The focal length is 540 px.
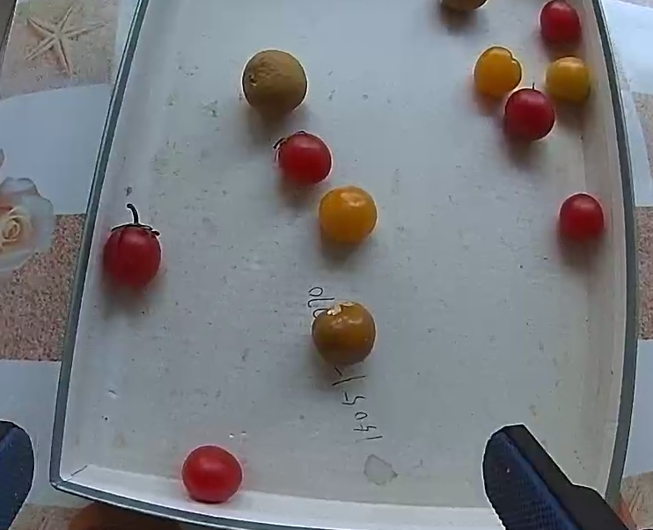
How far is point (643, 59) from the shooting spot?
255 mm

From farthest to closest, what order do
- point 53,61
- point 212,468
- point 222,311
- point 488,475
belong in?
point 53,61 > point 222,311 > point 212,468 > point 488,475

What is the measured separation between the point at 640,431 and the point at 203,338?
202mm

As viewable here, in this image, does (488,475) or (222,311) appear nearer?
(488,475)

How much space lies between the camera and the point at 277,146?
0.729ft

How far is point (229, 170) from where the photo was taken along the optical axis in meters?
0.220

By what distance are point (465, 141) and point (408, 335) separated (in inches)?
3.50

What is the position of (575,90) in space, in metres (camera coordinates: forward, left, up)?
(0.228, -0.120, 0.081)

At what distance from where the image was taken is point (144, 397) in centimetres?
20.0

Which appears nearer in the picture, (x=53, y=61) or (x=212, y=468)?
(x=212, y=468)

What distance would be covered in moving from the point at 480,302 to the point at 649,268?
0.097 metres

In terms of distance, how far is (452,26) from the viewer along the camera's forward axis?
9.57 inches

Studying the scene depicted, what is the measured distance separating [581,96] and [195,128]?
0.179 meters

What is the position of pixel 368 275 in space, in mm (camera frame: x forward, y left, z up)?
(215, -17, -4)

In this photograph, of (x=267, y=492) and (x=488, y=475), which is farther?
(x=267, y=492)

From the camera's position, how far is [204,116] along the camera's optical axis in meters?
0.224

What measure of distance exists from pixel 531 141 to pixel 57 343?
0.227m

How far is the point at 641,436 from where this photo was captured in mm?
214

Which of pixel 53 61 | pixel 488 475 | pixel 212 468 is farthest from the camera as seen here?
pixel 53 61

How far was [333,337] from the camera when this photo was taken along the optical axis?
0.625 feet

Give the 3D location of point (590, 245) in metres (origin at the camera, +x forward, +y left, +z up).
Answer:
(0.226, -0.120, 0.009)

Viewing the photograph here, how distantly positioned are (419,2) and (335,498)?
0.229 meters

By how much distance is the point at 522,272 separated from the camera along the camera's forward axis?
0.725ft
